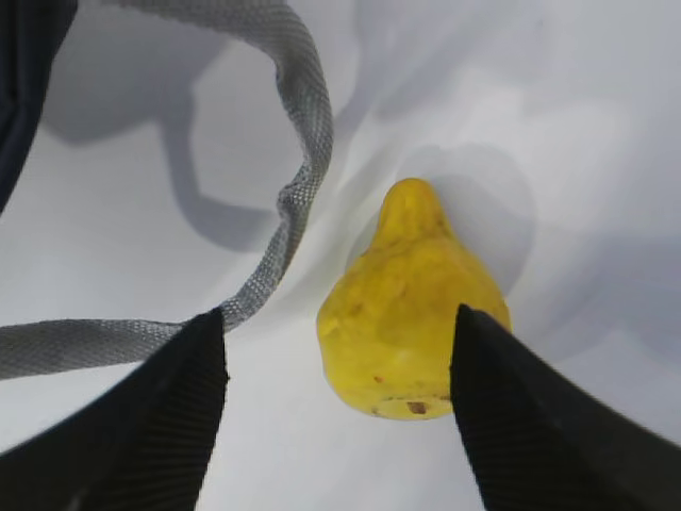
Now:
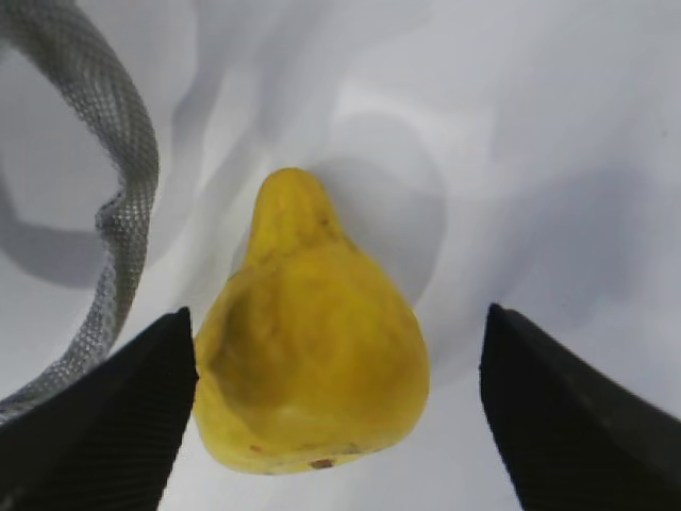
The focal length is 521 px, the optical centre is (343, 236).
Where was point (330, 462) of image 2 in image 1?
[424, 407]
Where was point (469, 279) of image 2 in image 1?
[549, 293]
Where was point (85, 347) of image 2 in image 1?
[255, 290]
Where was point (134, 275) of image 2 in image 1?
[296, 242]
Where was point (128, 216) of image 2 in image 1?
[300, 197]
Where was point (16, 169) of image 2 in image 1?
[206, 155]
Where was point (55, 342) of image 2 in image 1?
[210, 292]
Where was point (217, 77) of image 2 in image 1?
[366, 103]
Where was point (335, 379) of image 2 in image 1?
[447, 335]
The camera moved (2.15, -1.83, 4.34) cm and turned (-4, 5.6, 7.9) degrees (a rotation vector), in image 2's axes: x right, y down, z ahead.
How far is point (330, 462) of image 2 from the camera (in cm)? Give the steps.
Same point in image 1: (424, 407)
Lens distortion: small
Corrected for the turn = (424, 407) rotated by (4, -5.6, -7.9) degrees = (391, 357)
Disparity in y = 357 - 462 = -105 px
Pixels from centre = 357 - 236 = 121 px
Depth = (focal length * move down - pixels from centre * move ahead) / disparity = (521 * (-1.83) - 121 * 4.34) / (-105) = (-953.43 - 525.14) / (-105) = -1478.57 / (-105) = 14.1 cm
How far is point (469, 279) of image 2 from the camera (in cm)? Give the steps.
Same point in image 1: (549, 293)
Lens distortion: small
Corrected for the turn = (549, 293) rotated by (4, -5.6, -7.9) degrees = (495, 231)
Disparity in y = 231 - 279 = -48 px
Pixels from centre = 231 - 236 = -5 px
Depth = (focal length * move down - pixels from centre * move ahead) / disparity = (521 * (-1.83) - (-5) * 4.34) / (-48) = (-953.43 - (-21.7)) / (-48) = -931.73 / (-48) = 19.4 cm
